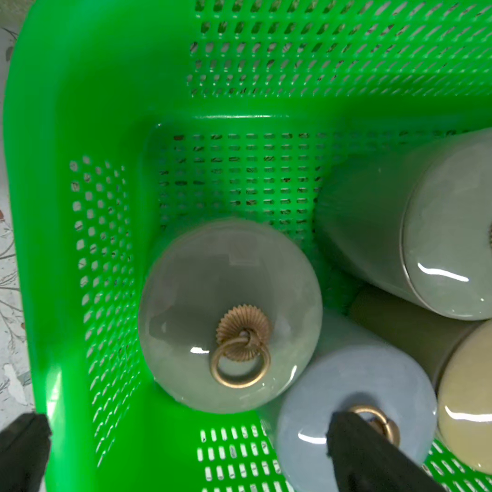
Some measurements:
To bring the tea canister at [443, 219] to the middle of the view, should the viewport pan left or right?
Right
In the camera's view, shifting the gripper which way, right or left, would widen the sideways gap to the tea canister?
Left
